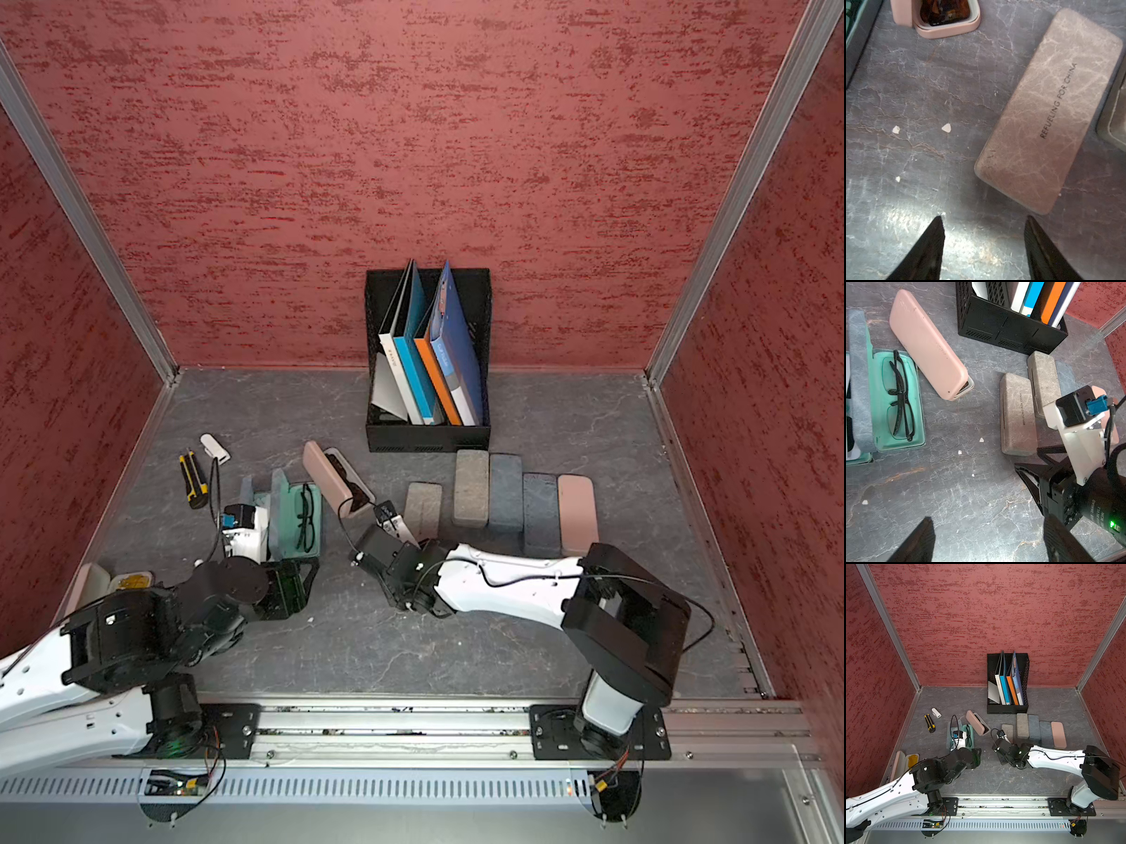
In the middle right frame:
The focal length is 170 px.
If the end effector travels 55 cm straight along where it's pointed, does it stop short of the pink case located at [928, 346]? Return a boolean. false
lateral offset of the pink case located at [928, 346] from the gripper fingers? left 0.096 m
